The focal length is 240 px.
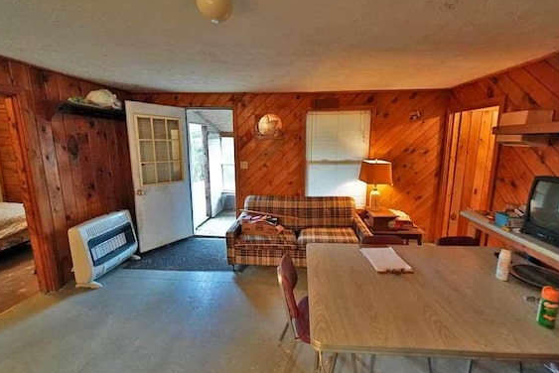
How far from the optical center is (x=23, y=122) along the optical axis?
2300 mm

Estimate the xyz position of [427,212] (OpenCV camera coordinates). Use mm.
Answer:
(2206, 383, 3500)

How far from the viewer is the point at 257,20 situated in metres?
1.36

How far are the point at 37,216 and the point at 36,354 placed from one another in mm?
1247

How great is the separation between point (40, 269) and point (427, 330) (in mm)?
3399

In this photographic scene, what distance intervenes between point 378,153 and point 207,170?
3.31 meters

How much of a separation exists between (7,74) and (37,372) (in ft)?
7.75

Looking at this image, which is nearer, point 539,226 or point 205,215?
point 539,226

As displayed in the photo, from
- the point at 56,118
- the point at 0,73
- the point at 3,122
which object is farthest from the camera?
the point at 3,122

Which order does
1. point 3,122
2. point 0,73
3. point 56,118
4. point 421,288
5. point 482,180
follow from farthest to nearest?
1. point 3,122
2. point 482,180
3. point 56,118
4. point 0,73
5. point 421,288

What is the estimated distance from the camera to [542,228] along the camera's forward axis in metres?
1.50

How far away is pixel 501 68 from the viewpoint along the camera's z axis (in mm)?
2208

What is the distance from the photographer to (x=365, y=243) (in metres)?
2.00

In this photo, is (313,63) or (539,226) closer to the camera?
(539,226)

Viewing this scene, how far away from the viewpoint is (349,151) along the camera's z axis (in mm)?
3472

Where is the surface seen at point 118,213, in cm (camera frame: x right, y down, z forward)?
(-199, 33, 310)

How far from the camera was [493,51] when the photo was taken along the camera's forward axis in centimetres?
176

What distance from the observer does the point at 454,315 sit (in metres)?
1.12

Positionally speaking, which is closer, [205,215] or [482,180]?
[482,180]

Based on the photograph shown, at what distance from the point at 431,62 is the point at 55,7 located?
104 inches

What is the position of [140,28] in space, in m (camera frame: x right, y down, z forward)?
(-0.86, -0.98, 1.49)

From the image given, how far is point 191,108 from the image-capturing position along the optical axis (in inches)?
144

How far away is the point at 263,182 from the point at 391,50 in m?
2.45
